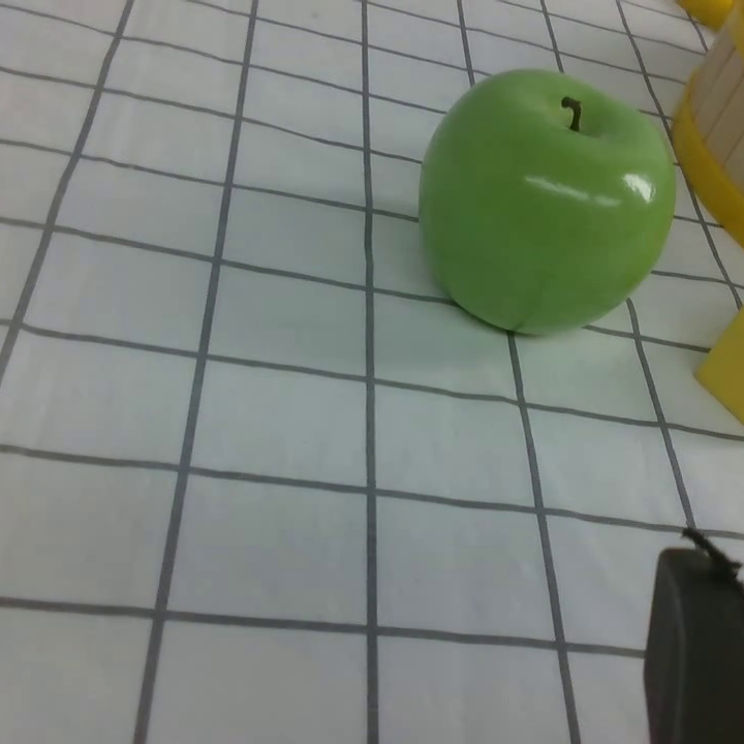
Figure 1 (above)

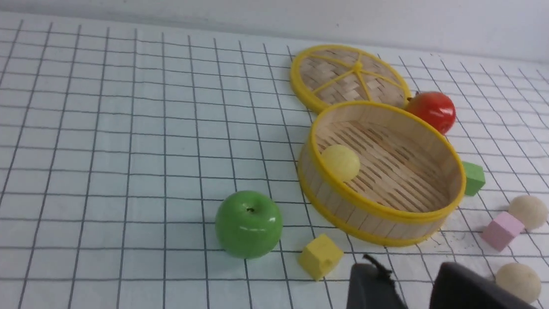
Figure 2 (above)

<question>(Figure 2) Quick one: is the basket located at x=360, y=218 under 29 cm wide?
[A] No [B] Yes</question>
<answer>B</answer>
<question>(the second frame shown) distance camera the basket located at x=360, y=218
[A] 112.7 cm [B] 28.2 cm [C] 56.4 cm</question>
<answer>C</answer>
